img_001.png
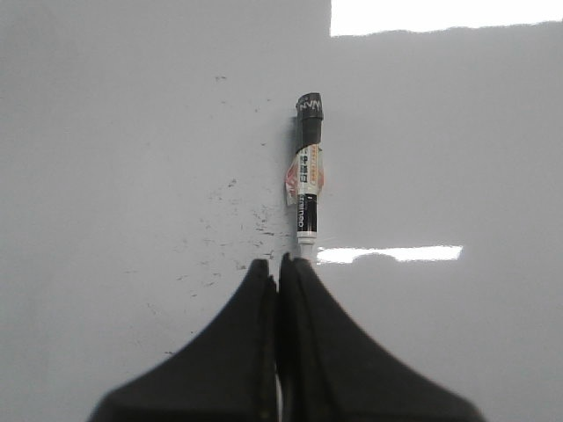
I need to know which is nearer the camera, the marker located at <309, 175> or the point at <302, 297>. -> The point at <302, 297>
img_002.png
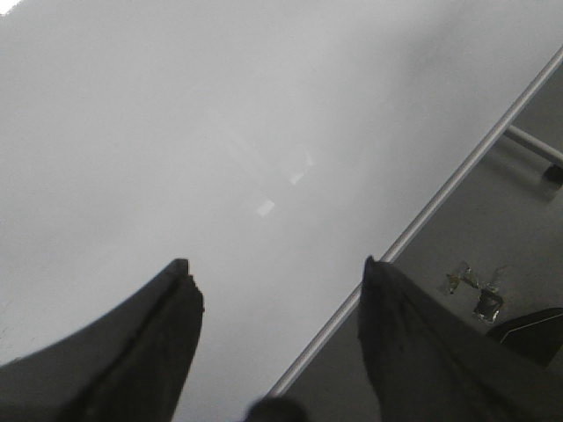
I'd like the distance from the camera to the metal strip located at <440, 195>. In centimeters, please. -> 46.6 cm
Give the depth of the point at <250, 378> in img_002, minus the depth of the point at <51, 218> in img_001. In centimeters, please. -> 5.6 cm
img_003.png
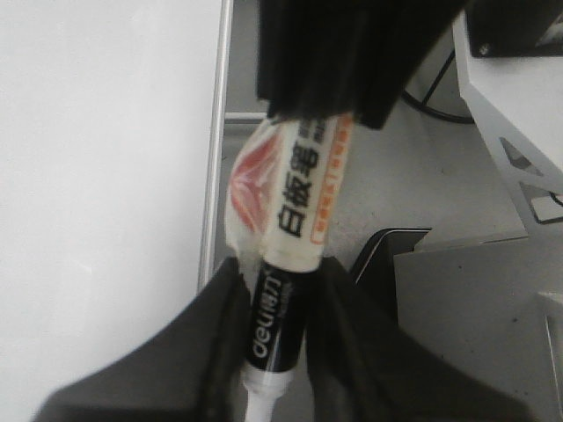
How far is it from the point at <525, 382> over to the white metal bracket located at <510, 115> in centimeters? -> 33.8 cm
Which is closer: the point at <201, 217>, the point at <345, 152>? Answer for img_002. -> The point at <201, 217>
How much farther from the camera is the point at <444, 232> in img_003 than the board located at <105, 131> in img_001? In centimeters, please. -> 76.8 cm
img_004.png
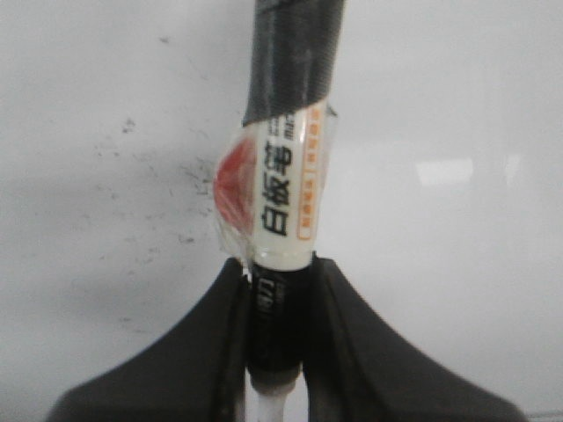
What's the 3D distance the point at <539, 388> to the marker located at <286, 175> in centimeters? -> 32.8 cm
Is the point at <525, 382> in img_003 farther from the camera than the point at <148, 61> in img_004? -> Yes
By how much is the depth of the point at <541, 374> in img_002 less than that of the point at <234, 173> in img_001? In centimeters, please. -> 27.7 cm
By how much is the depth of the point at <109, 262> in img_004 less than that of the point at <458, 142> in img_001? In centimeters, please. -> 12.0 cm
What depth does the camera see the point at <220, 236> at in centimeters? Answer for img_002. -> 34.1 cm
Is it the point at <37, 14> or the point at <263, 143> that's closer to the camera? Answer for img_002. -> The point at <37, 14>
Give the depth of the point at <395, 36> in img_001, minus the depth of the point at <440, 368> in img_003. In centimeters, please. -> 29.8 cm
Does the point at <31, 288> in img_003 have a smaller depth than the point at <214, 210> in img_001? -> Yes
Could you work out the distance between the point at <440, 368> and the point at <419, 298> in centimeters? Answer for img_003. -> 75.6 cm
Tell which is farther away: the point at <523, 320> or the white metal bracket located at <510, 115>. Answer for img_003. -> The point at <523, 320>
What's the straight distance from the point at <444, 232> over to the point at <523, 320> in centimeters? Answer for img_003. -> 61.0 cm
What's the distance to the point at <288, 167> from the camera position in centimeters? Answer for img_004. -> 10.1 cm
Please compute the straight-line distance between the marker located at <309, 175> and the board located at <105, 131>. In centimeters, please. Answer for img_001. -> 17.3 cm
